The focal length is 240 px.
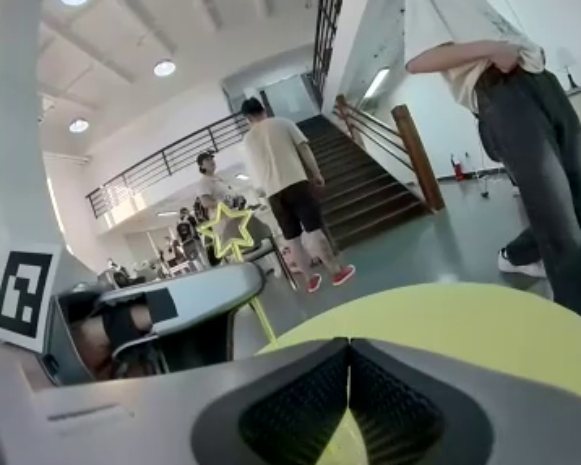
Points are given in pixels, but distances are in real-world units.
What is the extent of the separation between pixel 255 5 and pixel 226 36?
1.197m

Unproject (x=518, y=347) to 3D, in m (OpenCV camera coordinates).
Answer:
(0.255, 0.143, 0.192)

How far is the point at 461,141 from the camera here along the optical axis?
2926 mm

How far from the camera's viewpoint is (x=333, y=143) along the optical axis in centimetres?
439.8

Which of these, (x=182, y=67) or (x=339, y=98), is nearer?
(x=339, y=98)

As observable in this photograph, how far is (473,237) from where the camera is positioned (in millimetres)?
1392

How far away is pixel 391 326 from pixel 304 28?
8070mm

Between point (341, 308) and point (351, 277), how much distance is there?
53.78 inches

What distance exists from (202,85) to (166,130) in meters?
1.605

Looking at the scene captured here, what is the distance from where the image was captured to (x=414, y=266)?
148.8 cm

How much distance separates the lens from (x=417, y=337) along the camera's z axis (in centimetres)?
32.0

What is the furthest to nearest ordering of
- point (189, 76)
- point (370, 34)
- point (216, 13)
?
point (189, 76), point (216, 13), point (370, 34)

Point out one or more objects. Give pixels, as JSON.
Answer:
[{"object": "person", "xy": [518, 133]}]

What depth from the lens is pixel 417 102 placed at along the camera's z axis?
357.8cm

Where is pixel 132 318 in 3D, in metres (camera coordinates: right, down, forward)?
(-0.108, 0.057, 0.154)

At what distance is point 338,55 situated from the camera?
306.7cm

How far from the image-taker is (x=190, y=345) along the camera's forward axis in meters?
0.167

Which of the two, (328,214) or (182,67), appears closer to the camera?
(328,214)
